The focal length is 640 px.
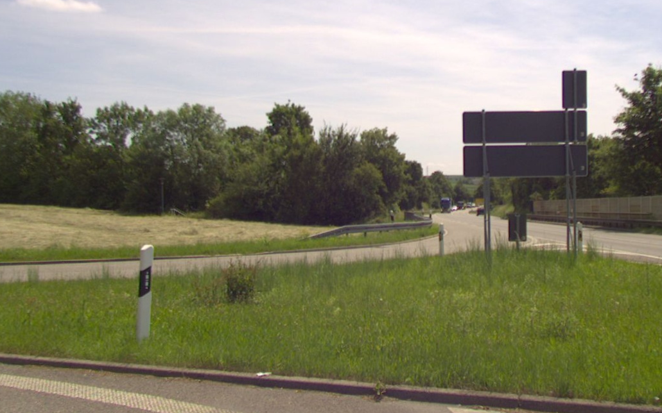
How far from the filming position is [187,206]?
56.7m

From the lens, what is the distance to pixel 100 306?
910 cm

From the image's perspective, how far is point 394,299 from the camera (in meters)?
9.32

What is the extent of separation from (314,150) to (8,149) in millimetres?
36355

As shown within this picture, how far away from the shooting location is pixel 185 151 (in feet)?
187

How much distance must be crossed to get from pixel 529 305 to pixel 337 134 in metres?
41.8

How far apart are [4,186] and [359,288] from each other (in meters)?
64.6

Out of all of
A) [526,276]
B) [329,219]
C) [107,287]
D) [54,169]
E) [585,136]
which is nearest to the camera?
[526,276]

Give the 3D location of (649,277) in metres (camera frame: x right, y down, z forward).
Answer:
(5.49, 1.19, 10.72)

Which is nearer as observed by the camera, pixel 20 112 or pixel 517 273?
pixel 517 273

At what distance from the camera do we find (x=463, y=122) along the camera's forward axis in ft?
49.6

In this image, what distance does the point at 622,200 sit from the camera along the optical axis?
43928 millimetres

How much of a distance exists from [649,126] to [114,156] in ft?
158

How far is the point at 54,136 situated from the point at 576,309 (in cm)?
6527

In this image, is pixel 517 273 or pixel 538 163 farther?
pixel 538 163

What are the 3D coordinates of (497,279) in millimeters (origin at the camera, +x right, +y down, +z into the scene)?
(2819, 1205, 10703)

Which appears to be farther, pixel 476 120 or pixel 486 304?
pixel 476 120

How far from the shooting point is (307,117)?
79.9m

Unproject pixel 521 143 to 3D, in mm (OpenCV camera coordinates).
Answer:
(4546, -1472, 15023)

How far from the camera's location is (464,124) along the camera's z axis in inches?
596

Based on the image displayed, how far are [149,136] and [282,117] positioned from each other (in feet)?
52.1

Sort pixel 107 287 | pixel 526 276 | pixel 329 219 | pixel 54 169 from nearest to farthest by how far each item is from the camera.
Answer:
1. pixel 526 276
2. pixel 107 287
3. pixel 329 219
4. pixel 54 169

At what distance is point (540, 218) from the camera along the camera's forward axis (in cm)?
6342
